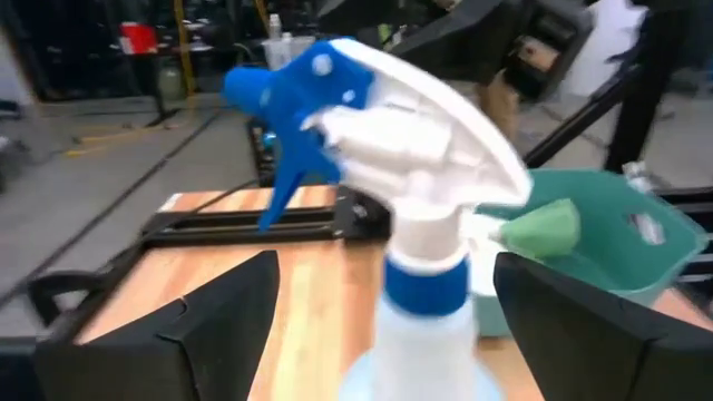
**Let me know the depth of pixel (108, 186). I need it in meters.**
2.757

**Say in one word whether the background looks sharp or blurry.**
Blurry

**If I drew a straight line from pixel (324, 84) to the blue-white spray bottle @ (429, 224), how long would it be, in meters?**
0.054

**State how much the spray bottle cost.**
I can't tell from the photo how much the spray bottle cost.

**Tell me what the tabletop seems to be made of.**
The tabletop seems to be made of wood.

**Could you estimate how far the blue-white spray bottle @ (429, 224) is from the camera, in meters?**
0.112

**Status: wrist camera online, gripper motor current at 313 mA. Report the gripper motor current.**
The gripper motor current is 313 mA.

